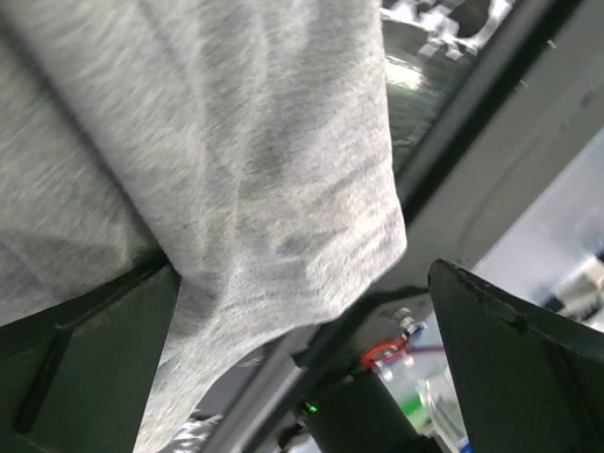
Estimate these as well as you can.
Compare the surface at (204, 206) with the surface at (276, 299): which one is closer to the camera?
The surface at (204, 206)
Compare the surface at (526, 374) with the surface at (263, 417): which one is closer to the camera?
The surface at (526, 374)
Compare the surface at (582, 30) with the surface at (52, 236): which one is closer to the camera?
The surface at (52, 236)
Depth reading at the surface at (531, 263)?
0.432 m
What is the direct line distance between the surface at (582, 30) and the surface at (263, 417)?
0.300 m
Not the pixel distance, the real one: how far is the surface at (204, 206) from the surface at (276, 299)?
0.056 m
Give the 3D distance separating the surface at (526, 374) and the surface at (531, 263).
0.388 m
